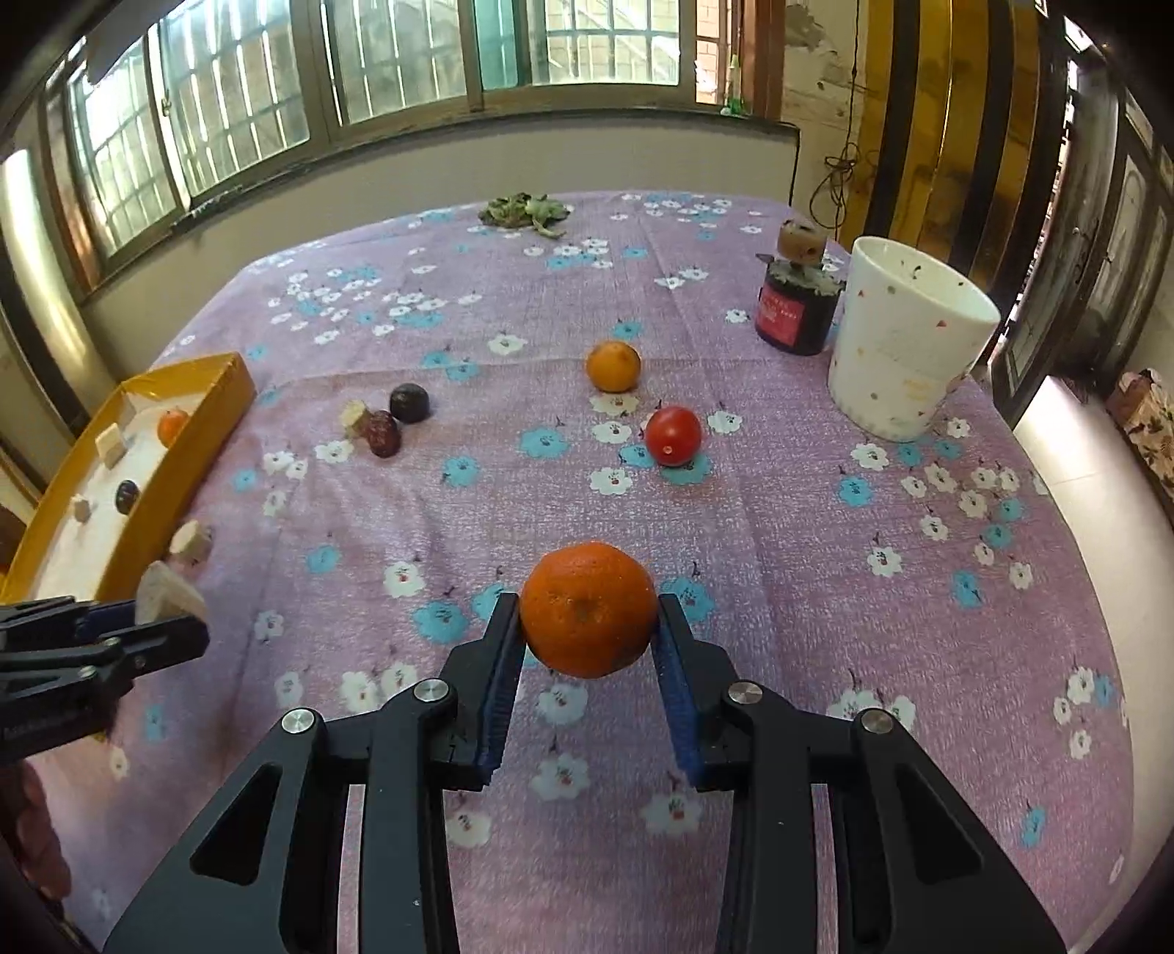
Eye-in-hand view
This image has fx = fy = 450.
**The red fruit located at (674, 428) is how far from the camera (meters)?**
The depth is 0.213 m.

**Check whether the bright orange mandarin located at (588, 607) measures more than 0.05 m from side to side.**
No

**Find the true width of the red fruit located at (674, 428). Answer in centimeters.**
About 2.8 cm across.

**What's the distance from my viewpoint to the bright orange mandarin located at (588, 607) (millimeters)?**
The depth is 102 mm.

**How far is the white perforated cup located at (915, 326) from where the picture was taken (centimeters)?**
The camera is 17.3 cm from the white perforated cup located at (915, 326).

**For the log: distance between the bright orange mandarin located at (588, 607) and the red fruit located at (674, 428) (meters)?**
Estimated: 0.132 m.

